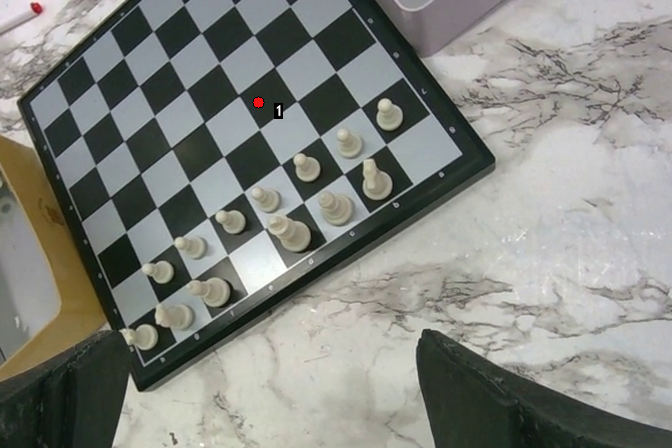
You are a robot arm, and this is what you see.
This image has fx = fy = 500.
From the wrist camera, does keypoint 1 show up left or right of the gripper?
Left.
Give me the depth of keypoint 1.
Roughly 34.8 cm.
